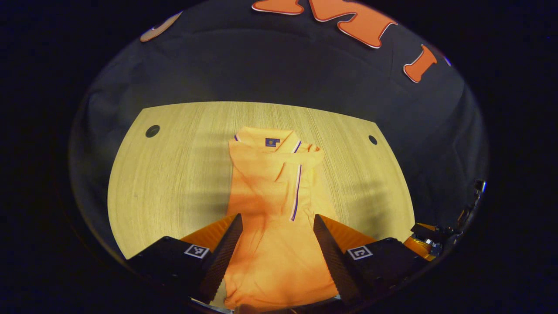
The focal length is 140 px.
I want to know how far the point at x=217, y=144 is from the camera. ~13.8 inches.
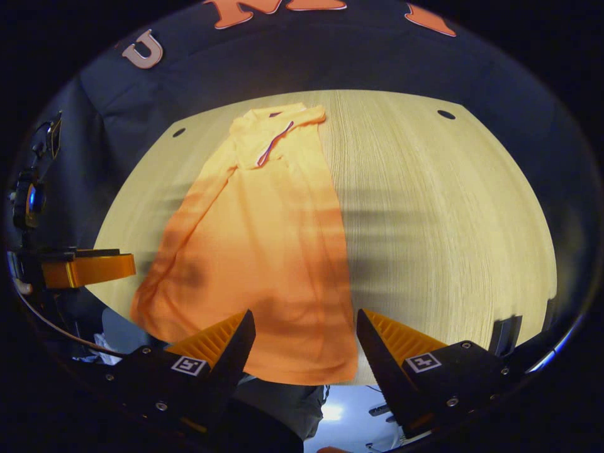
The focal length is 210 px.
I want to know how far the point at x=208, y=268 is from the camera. ~9.3 inches.
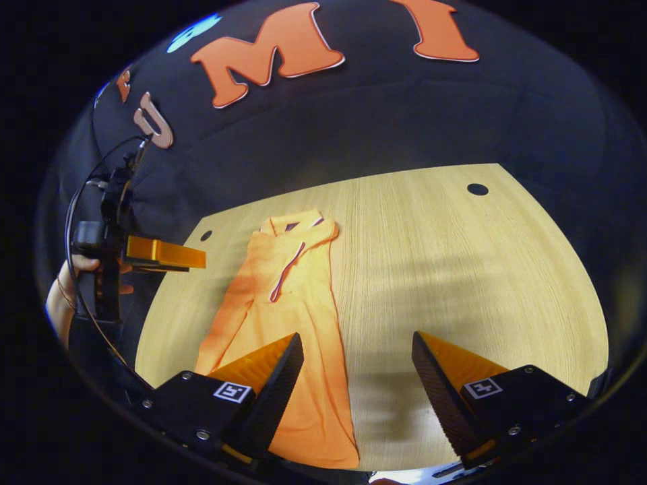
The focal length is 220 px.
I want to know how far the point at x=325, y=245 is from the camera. ~16.9 inches.
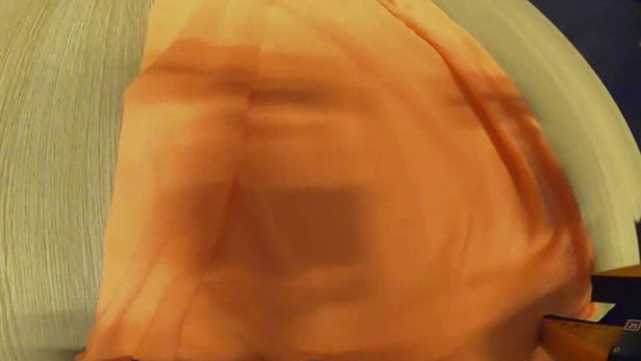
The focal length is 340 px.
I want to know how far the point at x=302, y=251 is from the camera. ~6.2 inches.
